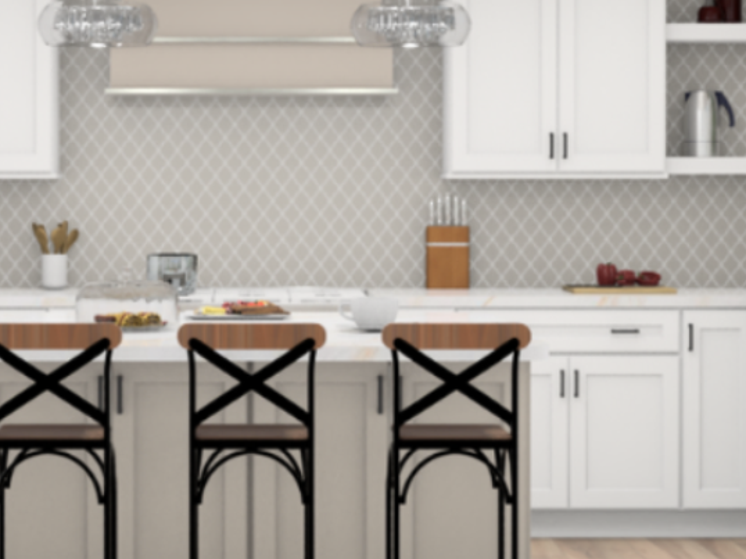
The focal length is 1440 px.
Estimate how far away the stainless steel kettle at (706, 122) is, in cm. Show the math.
Edge pixels: (708, 89), (708, 157)
Actual span ~ 29.2 cm
Span in pixels = 157 - 89 = 68 px
Depth = focal length * actual span / span in pixels = 1440 * 29.2 / 68 = 618.4 cm
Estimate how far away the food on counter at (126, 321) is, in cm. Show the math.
Edge pixels: (94, 320), (166, 322)
Actual span ~ 21.4 cm
Span in pixels = sqrt((166 - 94)**2 + (322 - 320)**2) = 72 px
Depth = focal length * actual span / span in pixels = 1440 * 21.4 / 72 = 428.0 cm
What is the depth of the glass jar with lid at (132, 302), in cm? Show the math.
Edge pixels: (75, 299), (176, 303)
Actual span ~ 31.5 cm
Span in pixels = sqrt((176 - 75)**2 + (303 - 299)**2) = 101 px
Depth = focal length * actual span / span in pixels = 1440 * 31.5 / 101 = 449.1 cm
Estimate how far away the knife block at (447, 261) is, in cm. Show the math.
Edge pixels: (447, 225), (447, 289)
Actual span ~ 27.8 cm
Span in pixels = 289 - 225 = 64 px
Depth = focal length * actual span / span in pixels = 1440 * 27.8 / 64 = 625.5 cm
